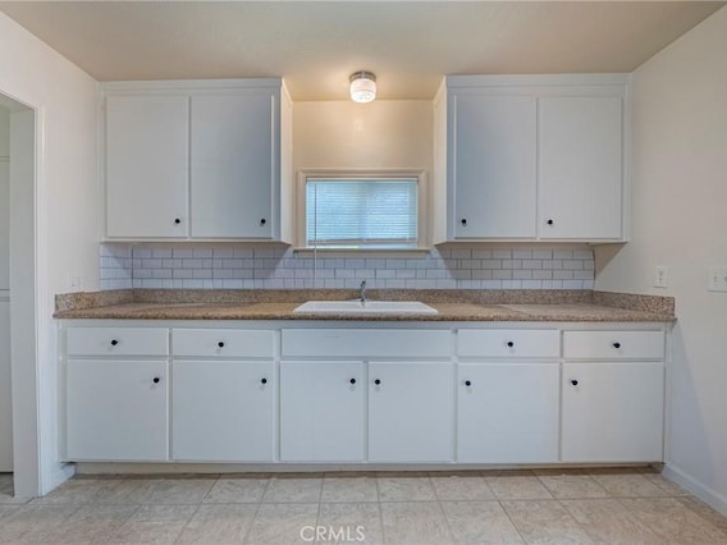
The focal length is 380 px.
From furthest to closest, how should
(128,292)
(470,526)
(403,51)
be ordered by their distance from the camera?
(128,292) → (403,51) → (470,526)

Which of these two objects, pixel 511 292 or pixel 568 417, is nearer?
pixel 568 417

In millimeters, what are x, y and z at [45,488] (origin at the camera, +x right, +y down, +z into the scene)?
(-1590, 1076, 1869)

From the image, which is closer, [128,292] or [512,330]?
[512,330]

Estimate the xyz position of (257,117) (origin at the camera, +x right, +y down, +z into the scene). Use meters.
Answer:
(-0.63, -0.93, 2.25)

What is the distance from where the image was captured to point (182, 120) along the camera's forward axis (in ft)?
7.39

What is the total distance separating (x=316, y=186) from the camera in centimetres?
258

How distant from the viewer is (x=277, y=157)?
7.43ft

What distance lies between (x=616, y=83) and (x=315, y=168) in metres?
1.86

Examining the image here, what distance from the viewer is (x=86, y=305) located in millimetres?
2141

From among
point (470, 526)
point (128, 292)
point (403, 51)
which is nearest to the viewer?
point (470, 526)

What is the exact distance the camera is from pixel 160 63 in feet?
6.79

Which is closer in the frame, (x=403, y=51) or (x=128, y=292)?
(x=403, y=51)

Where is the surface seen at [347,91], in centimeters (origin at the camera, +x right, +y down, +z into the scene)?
(-10, -114, 240)

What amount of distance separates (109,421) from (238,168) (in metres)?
1.55

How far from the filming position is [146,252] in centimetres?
255

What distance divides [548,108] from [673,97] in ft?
1.89

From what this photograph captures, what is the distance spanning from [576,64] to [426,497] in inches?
95.8

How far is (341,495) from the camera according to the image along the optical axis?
1858 millimetres

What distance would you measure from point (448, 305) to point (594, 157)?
1.21 meters

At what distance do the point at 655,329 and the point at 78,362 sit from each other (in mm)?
3013

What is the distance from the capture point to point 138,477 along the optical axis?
2016mm

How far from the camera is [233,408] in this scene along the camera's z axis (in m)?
1.97
